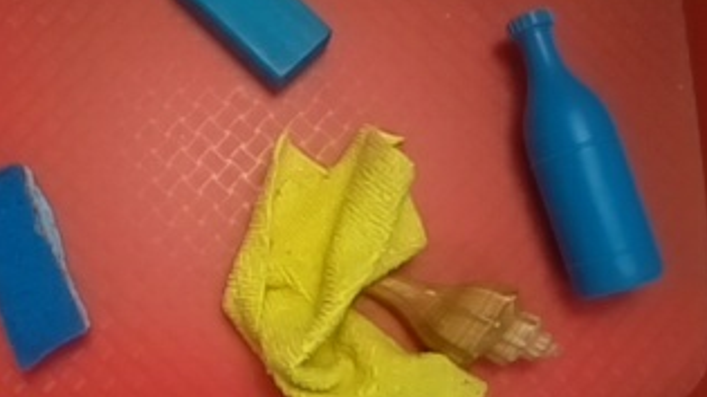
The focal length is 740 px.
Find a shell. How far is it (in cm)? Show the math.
Location: (476, 321)
Endpoints: (454, 360), (465, 285)
Apparent size = √((465 − 454)² + (360 − 285)²) = 76 px
Real size ≈ 2.8 cm
Distance = focal length × real size / apparent size = 740 × 2.8 / 76 = 27.3 cm
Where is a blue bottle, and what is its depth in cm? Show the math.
Location: (582, 164)
Endpoints: (528, 12), (623, 292)
Apparent size = √((623 − 528)² + (292 − 12)²) = 296 px
Real size ≈ 11.1 cm
Distance = focal length × real size / apparent size = 740 × 11.1 / 296 = 27.8 cm
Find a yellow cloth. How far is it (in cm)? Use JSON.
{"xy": [346, 317], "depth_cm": 27.6}
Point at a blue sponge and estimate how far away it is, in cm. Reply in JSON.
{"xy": [28, 263], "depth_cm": 27.5}
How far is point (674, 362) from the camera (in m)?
0.29
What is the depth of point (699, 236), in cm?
29.6
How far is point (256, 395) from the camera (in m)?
0.29
